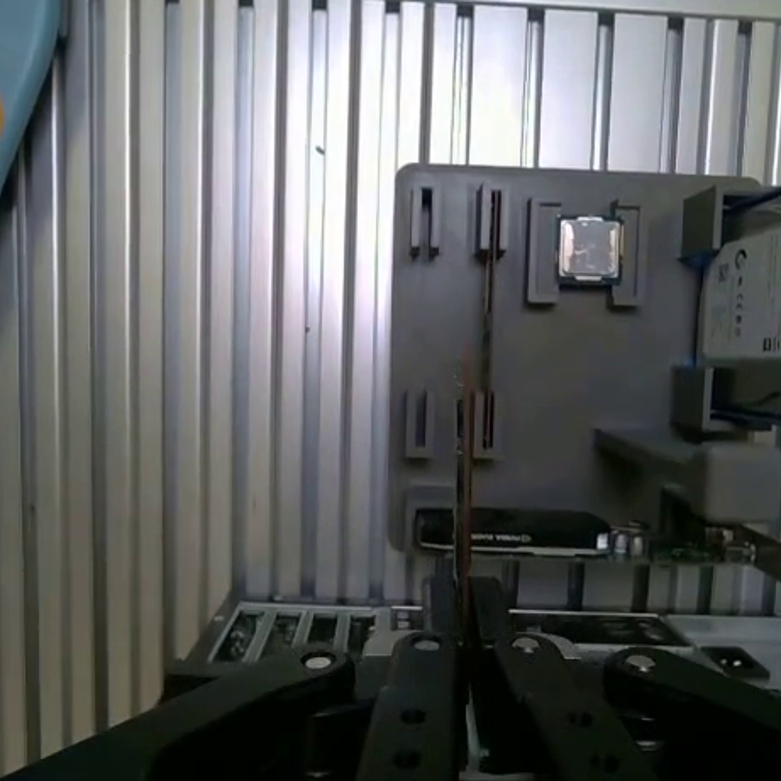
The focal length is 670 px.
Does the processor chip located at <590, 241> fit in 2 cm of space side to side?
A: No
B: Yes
A

